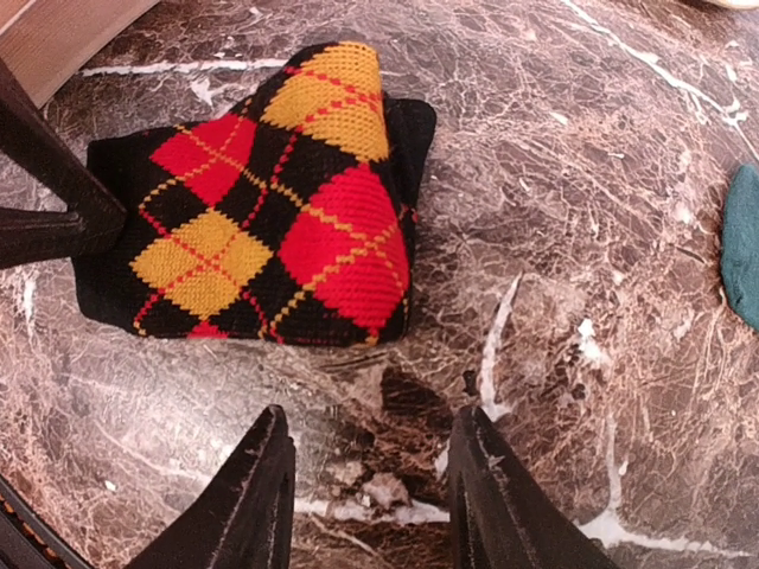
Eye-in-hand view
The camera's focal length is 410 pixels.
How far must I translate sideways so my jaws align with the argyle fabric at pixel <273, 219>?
Left: 2.6 centimeters
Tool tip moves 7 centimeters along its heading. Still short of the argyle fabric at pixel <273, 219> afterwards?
No
